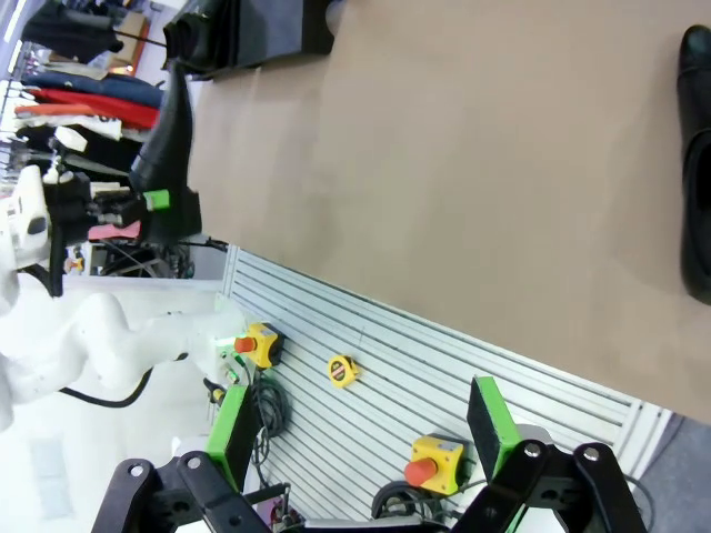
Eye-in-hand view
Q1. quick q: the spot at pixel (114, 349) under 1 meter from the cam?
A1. Yes.

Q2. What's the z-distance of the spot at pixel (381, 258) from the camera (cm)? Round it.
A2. Estimated at 54 centimeters.

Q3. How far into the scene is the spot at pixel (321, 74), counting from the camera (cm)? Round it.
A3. Maybe 64 centimeters.

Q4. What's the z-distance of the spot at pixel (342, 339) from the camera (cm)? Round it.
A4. Estimated at 78 centimeters.

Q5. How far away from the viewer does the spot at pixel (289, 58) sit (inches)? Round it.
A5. Somewhere near 28 inches.

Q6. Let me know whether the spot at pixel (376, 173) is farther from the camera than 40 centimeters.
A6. Yes.

